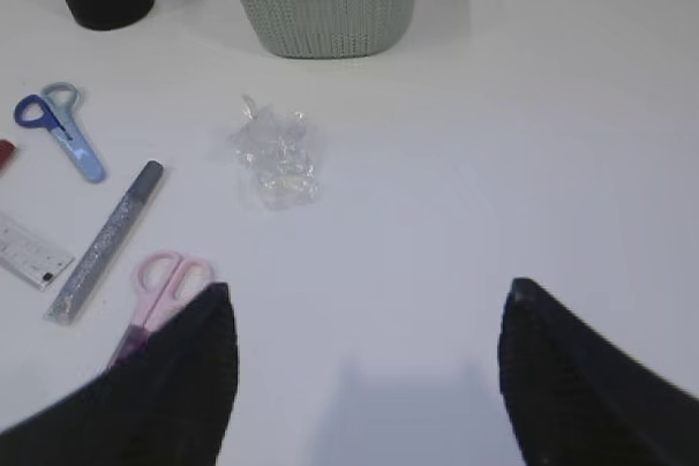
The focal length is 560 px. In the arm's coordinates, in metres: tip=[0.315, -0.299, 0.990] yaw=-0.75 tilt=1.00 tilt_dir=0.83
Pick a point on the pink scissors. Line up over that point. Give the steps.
Pink scissors: at (159, 302)
Spot straight below the gripper: (365, 448)
Error right in the picture ~ -0.132 m
Error up in the picture ~ 0.090 m
Picture right, in the arm's axes = (cos(yaw), sin(yaw)) = (cos(-0.75), sin(-0.75)) = (0.732, -0.682)
Picture up, in the arm's axes = (-sin(yaw), cos(yaw)) = (0.682, 0.732)
Move = error right * picture right + error up * picture up = -0.132 * (0.732, -0.682) + 0.090 * (0.682, 0.732) = (-0.035, 0.156) m
Target = tip + move = (0.315, -0.299) + (-0.035, 0.156) = (0.280, -0.143) m
Length of the move = sqrt((-0.035)**2 + 0.156**2) = 0.160 m
Lined up before the move (within 0.02 m)? 0.160 >= 0.02, so no
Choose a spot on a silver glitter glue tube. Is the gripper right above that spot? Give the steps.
Silver glitter glue tube: at (77, 288)
Spot straight below the gripper: (365, 448)
Error right in the picture ~ -0.186 m
Error up in the picture ~ 0.100 m
Picture right, in the arm's axes = (cos(yaw), sin(yaw)) = (cos(-0.75), sin(-0.75)) = (0.732, -0.682)
Picture up, in the arm's axes = (-sin(yaw), cos(yaw)) = (0.682, 0.732)
Move = error right * picture right + error up * picture up = -0.186 * (0.732, -0.682) + 0.100 * (0.682, 0.732) = (-0.068, 0.200) m
Target = tip + move = (0.315, -0.299) + (-0.068, 0.200) = (0.247, -0.099) m
Length of the move = sqrt((-0.068)**2 + 0.200**2) = 0.211 m
Lined up (within 0.02 m)? 0.211 >= 0.02, so no
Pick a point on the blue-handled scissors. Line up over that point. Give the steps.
Blue-handled scissors: at (54, 119)
Spot straight below the gripper: (365, 448)
Error right in the picture ~ -0.251 m
Error up in the picture ~ 0.255 m
Picture right, in the arm's axes = (cos(yaw), sin(yaw)) = (cos(-0.75), sin(-0.75)) = (0.732, -0.682)
Picture up, in the arm's axes = (-sin(yaw), cos(yaw)) = (0.682, 0.732)
Move = error right * picture right + error up * picture up = -0.251 * (0.732, -0.682) + 0.255 * (0.682, 0.732) = (-0.010, 0.358) m
Target = tip + move = (0.315, -0.299) + (-0.010, 0.358) = (0.305, 0.059) m
Length of the move = sqrt((-0.010)**2 + 0.358**2) = 0.358 m
Lined up before the move (within 0.02 m)? 0.358 >= 0.02, so no
